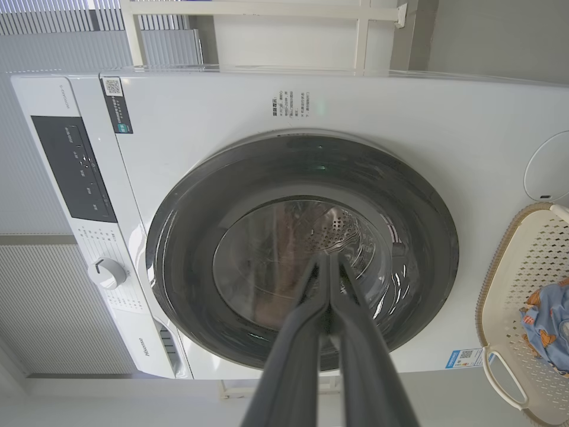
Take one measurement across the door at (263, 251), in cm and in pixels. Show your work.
Actual size: about 41.9 cm
Edges: (154, 267), (454, 225)
Size in the image = sqrt((454 - 154)^2 + (267 - 225)^2) = 303 px
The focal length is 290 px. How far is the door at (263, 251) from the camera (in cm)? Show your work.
Distance = focal length * actual size / size in the image = 290 * 41.9 / 303 = 40.1 cm
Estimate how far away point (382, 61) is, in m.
1.12
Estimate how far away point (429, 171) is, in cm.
40.0
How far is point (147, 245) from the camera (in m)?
0.38
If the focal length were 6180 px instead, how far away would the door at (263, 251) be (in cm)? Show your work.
Distance = focal length * actual size / size in the image = 6180 * 41.9 / 303 = 854.6 cm
